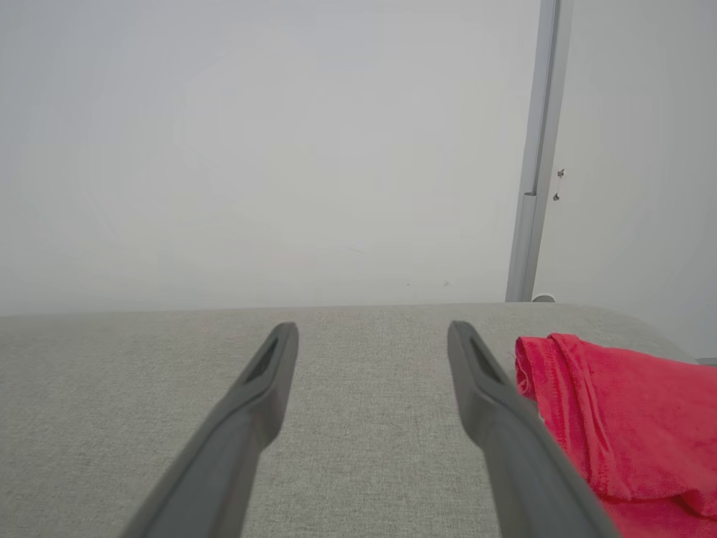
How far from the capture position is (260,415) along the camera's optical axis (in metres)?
0.080

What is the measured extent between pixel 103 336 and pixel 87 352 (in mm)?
30

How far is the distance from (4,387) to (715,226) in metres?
1.018

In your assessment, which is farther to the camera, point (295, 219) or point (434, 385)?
point (295, 219)

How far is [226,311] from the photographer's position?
1.499 ft

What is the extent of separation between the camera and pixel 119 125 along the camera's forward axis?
0.531 meters

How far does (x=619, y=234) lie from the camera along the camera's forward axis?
629 millimetres

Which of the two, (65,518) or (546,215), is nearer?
(65,518)

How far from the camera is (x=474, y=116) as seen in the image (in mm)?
526

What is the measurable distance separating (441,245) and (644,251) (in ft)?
1.232

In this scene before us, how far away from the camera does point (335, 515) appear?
0.713ft

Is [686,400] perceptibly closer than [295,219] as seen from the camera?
Yes

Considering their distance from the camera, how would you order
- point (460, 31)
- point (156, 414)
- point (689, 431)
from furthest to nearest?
point (460, 31) → point (156, 414) → point (689, 431)

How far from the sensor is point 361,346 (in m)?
0.369

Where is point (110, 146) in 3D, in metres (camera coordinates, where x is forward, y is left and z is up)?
(0.542, 0.368, 0.182)

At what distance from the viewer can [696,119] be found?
0.553 m

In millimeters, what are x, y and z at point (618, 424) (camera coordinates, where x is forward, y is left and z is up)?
(220, -159, -95)

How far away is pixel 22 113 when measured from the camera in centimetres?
52.3

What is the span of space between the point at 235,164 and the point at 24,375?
0.358m

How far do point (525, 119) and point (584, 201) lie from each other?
0.623ft

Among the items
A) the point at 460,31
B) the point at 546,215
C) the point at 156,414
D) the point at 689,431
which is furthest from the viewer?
the point at 546,215

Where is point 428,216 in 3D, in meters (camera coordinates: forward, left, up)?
(0.587, -0.112, 0.084)

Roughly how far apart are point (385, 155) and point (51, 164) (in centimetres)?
50.7
